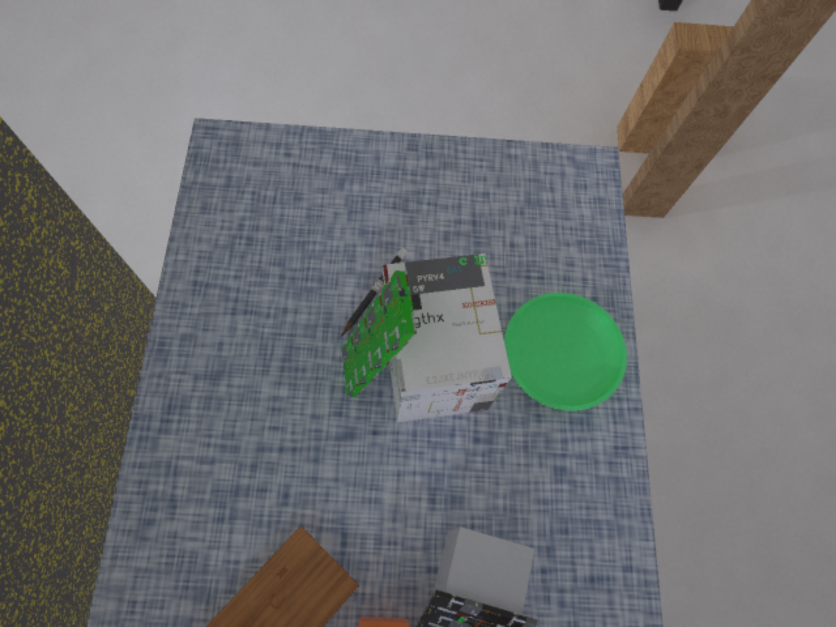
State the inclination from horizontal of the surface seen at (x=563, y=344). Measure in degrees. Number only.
0
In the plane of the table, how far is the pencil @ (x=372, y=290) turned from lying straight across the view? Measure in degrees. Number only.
58
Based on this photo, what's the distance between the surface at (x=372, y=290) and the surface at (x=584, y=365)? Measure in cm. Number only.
25
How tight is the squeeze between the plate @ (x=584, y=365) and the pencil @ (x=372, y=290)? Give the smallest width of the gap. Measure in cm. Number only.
14
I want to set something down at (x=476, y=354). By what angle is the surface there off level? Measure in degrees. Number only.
0
